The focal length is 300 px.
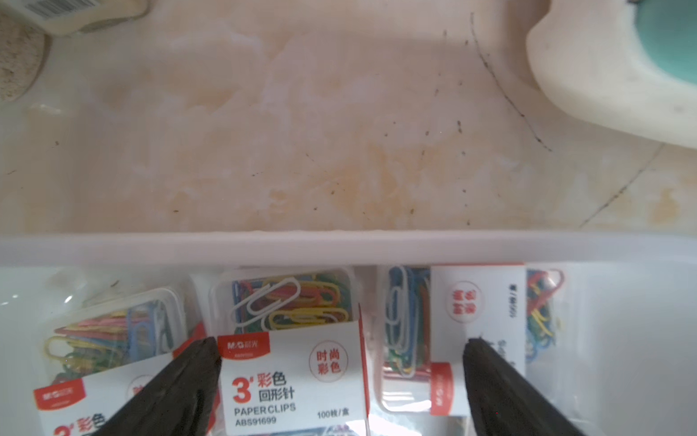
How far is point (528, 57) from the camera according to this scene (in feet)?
0.40

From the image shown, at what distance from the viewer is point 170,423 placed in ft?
0.26

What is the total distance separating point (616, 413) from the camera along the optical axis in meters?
0.14

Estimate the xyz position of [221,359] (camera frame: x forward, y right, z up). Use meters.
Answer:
(0.096, -0.040, -0.041)

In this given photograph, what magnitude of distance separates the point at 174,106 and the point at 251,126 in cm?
3.2

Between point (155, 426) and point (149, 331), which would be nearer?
point (155, 426)

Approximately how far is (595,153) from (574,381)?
0.295 feet

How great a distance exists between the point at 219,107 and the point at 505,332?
12.8 centimetres

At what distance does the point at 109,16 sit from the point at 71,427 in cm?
13.4

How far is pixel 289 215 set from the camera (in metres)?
0.12

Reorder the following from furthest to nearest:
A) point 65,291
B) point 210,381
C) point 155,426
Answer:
point 65,291 → point 210,381 → point 155,426

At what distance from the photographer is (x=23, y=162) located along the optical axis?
0.11 metres

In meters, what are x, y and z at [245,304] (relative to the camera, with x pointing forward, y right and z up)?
(0.098, -0.034, -0.026)

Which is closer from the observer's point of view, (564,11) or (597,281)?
(564,11)

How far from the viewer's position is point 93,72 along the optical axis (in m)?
0.11

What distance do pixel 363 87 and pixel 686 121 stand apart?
108mm

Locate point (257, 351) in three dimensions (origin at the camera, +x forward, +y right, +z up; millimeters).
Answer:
(97, -29, -39)

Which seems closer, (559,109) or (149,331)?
(149,331)

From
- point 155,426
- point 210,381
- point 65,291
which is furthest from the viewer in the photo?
point 65,291

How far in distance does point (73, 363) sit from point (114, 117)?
85 millimetres

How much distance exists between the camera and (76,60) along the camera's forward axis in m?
0.11

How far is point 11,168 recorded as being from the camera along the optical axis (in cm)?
11.3

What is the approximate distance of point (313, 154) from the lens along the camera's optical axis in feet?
0.40
